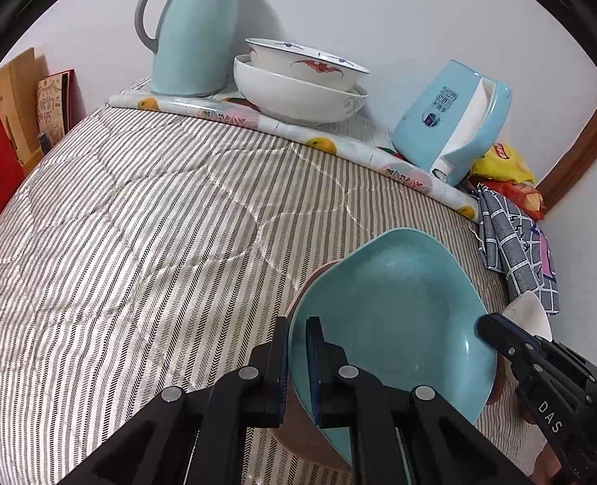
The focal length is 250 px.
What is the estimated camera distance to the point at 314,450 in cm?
8.8

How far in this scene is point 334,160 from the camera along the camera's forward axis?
0.987 ft

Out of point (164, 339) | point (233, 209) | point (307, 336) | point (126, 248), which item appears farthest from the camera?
point (233, 209)

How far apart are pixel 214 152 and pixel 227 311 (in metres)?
0.177

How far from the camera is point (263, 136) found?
289 millimetres

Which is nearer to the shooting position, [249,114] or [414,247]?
[414,247]

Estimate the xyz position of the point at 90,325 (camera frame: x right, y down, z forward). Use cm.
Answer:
(-14.8, 5.5, 12.3)

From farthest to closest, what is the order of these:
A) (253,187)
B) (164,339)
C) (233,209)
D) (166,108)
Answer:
(166,108)
(253,187)
(233,209)
(164,339)

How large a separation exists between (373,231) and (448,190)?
0.541 ft

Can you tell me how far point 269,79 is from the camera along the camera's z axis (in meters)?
0.234

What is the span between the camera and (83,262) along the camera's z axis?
145mm

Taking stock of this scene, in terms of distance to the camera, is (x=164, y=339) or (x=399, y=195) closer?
(x=164, y=339)

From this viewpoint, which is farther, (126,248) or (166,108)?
(166,108)

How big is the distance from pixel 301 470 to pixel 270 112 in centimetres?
36.0

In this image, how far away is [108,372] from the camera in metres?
0.112

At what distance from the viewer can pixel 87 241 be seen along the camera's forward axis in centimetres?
15.5

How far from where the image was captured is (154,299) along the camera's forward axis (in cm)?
15.3

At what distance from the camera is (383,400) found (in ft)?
0.192

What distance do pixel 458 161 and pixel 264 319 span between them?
324mm

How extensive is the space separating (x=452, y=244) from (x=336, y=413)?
0.304m

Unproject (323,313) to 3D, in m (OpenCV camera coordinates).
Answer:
(0.013, 0.036, 0.123)

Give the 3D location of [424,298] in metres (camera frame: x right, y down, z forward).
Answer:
(0.086, 0.036, 0.150)
